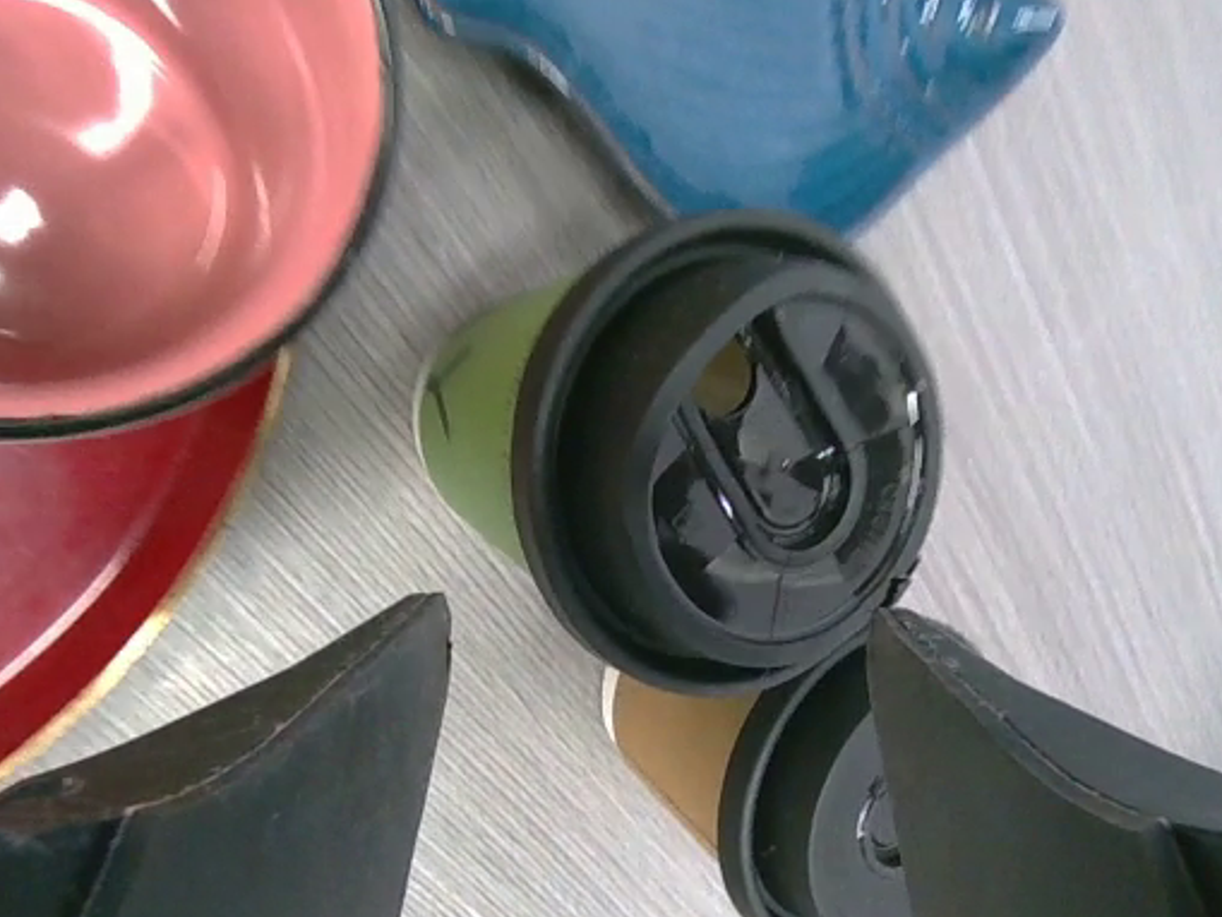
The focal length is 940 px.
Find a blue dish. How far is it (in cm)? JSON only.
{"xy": [755, 73], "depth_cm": 26.9}
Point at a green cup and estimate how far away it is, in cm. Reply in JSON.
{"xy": [692, 430], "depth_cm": 15.2}
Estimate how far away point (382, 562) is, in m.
0.250
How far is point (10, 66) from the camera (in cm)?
18.2
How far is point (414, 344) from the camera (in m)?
0.244
